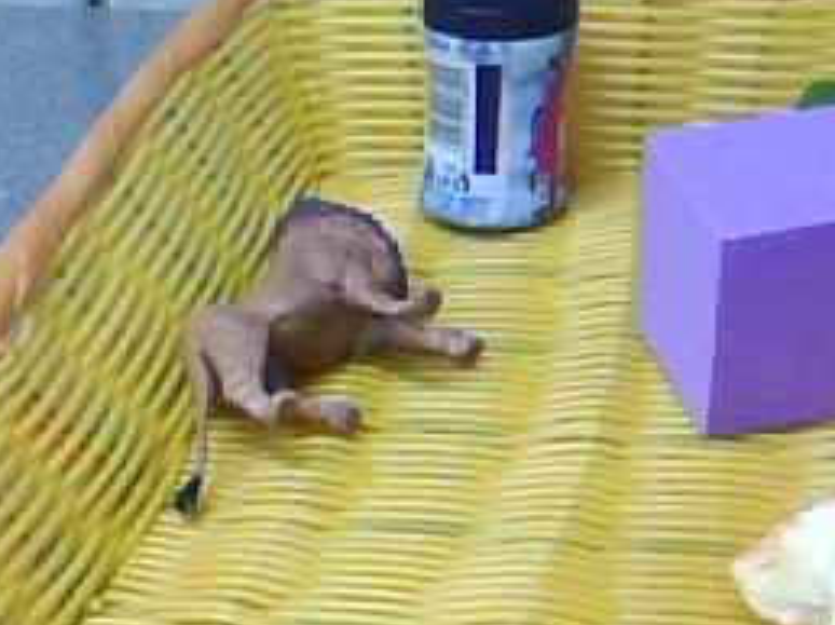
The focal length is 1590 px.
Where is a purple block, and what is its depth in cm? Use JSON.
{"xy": [797, 231], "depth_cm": 38.1}
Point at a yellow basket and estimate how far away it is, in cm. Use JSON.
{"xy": [457, 620], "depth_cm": 36.0}
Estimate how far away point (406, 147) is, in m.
0.540
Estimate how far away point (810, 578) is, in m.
0.334
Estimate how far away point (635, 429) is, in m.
0.424
